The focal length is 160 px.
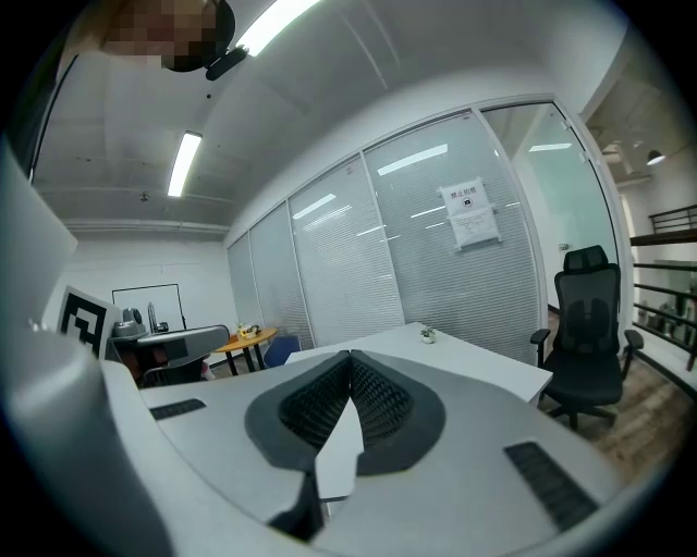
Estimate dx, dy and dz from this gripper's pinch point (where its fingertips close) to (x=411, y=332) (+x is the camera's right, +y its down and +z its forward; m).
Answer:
(0.434, 0.366, 0.980)

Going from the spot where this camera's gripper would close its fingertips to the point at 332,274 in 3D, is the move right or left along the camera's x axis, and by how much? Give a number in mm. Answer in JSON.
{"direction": "left", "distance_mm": 184}

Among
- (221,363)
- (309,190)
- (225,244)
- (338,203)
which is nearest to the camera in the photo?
(338,203)

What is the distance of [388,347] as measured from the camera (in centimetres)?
93.0

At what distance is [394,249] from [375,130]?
50.61 inches

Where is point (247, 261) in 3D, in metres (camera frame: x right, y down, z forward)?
(-1.932, -0.216, 2.799)

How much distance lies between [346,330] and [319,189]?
1613 millimetres

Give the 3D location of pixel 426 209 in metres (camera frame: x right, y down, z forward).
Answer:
(0.617, -0.520, 1.225)

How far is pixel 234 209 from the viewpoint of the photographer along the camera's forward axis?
3.121 meters

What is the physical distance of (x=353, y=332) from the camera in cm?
165.7

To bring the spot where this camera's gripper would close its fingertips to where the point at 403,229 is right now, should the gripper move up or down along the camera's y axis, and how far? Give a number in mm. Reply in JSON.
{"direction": "up", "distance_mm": 428}

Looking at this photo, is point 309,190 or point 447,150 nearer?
point 447,150

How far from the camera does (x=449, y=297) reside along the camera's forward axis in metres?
1.184

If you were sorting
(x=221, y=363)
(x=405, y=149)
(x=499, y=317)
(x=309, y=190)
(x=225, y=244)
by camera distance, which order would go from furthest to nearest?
(x=225, y=244), (x=221, y=363), (x=309, y=190), (x=405, y=149), (x=499, y=317)

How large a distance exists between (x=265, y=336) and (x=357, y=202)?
6.279 ft

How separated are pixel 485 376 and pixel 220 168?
4.484 m

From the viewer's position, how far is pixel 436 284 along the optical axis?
1.232 metres

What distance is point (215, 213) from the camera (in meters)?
3.467

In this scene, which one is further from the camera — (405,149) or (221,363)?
(221,363)

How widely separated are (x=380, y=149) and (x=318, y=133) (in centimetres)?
103.7

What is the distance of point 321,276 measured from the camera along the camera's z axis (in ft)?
5.996

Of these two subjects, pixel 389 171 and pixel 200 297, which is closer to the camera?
pixel 389 171

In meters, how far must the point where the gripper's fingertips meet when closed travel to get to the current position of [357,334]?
1.636

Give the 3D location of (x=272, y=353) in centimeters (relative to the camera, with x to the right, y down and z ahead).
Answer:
(-74.7, 76.9, 140.5)

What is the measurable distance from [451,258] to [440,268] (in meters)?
0.114

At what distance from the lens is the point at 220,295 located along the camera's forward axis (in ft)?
10.370

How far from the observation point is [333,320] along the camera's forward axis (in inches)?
70.15
